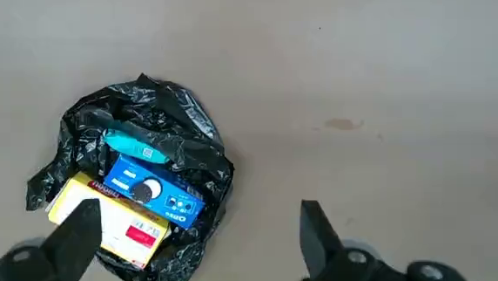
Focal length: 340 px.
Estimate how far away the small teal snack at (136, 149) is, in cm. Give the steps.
Real size ≈ 11.4 cm
Endpoints: (105, 134), (164, 163)
Apparent size = sqrt((164 - 105)^2 + (163 - 134)^2) = 66 px
Depth = focal length * real size / apparent size = 340 * 11.4 / 66 = 58.7 cm
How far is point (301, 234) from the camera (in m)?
0.134
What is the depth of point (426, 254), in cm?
71.2
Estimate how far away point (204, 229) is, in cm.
61.2
